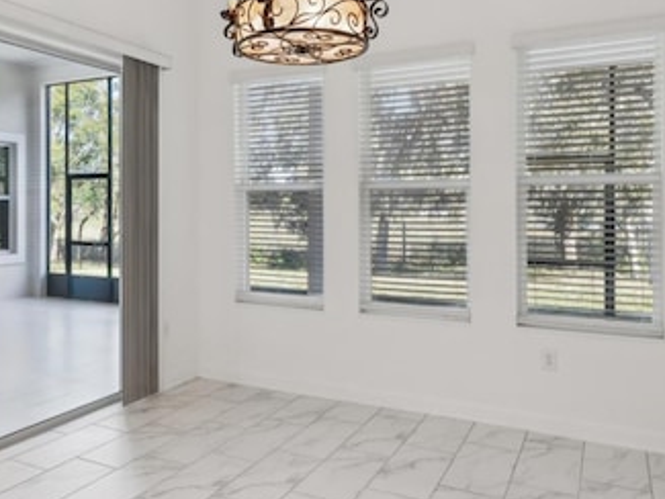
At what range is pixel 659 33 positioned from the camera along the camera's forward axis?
358 centimetres

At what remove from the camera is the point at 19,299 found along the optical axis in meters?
3.56

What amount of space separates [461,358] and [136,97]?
267 centimetres

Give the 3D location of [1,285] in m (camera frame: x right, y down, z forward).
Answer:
(-1.80, 0.19, 3.43)

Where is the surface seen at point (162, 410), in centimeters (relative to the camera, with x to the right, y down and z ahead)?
(-110, 102, 420)

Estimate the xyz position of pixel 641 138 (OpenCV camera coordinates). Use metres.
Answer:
(1.67, -0.62, 3.69)

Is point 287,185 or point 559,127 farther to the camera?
point 287,185

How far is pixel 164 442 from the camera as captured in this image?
3.63 m

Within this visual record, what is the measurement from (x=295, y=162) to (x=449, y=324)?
4.95ft

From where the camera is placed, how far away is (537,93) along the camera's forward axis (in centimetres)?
388

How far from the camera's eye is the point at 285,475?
10.7ft

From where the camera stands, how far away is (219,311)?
192 inches

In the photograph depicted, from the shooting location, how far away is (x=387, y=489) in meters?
3.14

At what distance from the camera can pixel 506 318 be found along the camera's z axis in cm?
400

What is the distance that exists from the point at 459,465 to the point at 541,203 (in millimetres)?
1552

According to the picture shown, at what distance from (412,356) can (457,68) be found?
1.83m

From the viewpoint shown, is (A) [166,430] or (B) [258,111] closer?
(A) [166,430]

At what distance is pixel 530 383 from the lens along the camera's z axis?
399 centimetres

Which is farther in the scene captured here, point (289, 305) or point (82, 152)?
point (289, 305)

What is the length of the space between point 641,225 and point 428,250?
1197mm

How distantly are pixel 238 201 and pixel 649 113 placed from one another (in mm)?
2680
